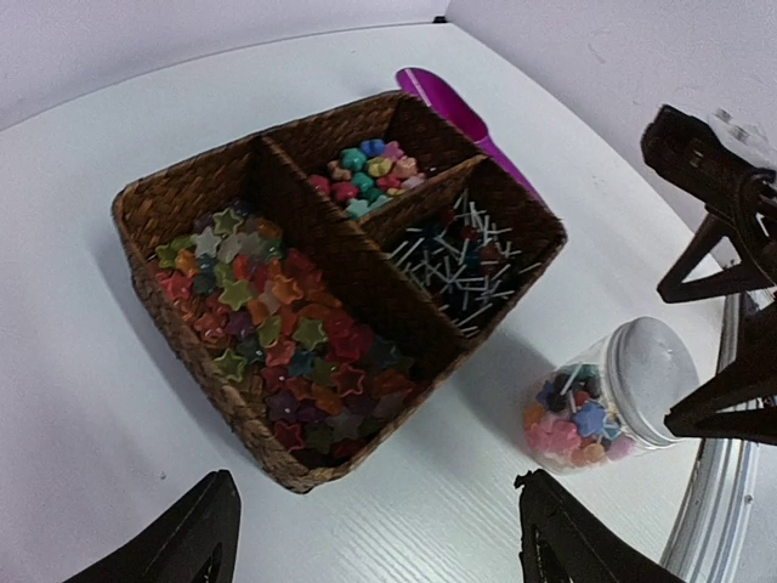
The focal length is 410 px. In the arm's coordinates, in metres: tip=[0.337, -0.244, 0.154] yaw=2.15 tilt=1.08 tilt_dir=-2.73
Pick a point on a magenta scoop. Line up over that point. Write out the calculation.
Magenta scoop: pixel (421, 84)
Where the gripper would land: (298, 518)
Error right in the image ≈ 0.078 m
Error up in the image ≈ 0.402 m
Image right, in the arm's axes = (cos(yaw), sin(yaw)) = (cos(2.15), sin(2.15)) = (-0.547, 0.837)
Image up, in the arm's axes = (-sin(yaw), cos(yaw)) = (-0.837, -0.547)
Move = error right * image right + error up * image up = 0.078 * (-0.547, 0.837) + 0.402 * (-0.837, -0.547) = (-0.379, -0.155) m
Goal = tip + move = (0.337, -0.244) + (-0.379, -0.155) = (-0.042, -0.399) m
Length of the move = sqrt((-0.379)^2 + (-0.155)^2) = 0.409 m
Lined up before moving (within 0.02 m)? 0.409 >= 0.02, so no
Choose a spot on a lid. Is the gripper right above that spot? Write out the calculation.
Lid: pixel (651, 371)
Where the gripper would land: (298, 518)
Error right in the image ≈ 0.186 m
Error up in the image ≈ 0.067 m
Image right, in the arm's axes = (cos(yaw), sin(yaw)) = (cos(2.15), sin(2.15)) = (-0.547, 0.837)
Image up, in the arm's axes = (-sin(yaw), cos(yaw)) = (-0.837, -0.547)
Move = error right * image right + error up * image up = 0.186 * (-0.547, 0.837) + 0.067 * (-0.837, -0.547) = (-0.158, 0.119) m
Goal = tip + move = (0.337, -0.244) + (-0.158, 0.119) = (0.179, -0.125) m
Length of the move = sqrt((-0.158)^2 + 0.119^2) = 0.198 m
Lined up (within 0.02 m)? 0.198 >= 0.02, so no
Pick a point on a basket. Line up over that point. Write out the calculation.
Basket: pixel (262, 169)
Where the gripper would land: (298, 518)
Error right in the image ≈ -0.054 m
Error up in the image ≈ 0.205 m
Image right, in the arm's axes = (cos(yaw), sin(yaw)) = (cos(2.15), sin(2.15)) = (-0.547, 0.837)
Image up, in the arm's axes = (-sin(yaw), cos(yaw)) = (-0.837, -0.547)
Move = error right * image right + error up * image up = -0.054 * (-0.547, 0.837) + 0.205 * (-0.837, -0.547) = (-0.142, -0.157) m
Goal = tip + move = (0.337, -0.244) + (-0.142, -0.157) = (0.195, -0.401) m
Length of the move = sqrt((-0.142)^2 + (-0.157)^2) = 0.212 m
Lined up before moving (within 0.02 m)? 0.212 >= 0.02, so no
